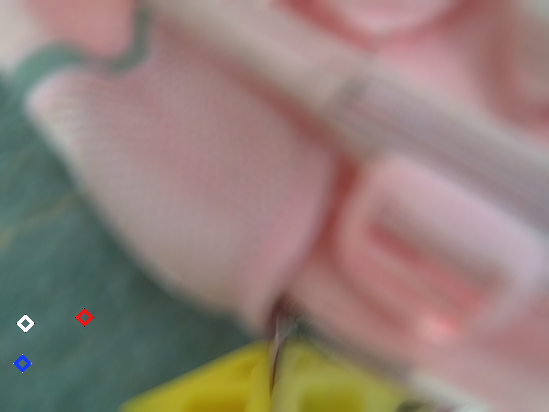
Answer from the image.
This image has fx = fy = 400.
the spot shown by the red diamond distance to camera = 0.146 m
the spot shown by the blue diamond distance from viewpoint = 0.136 m
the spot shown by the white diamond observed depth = 0.141 m
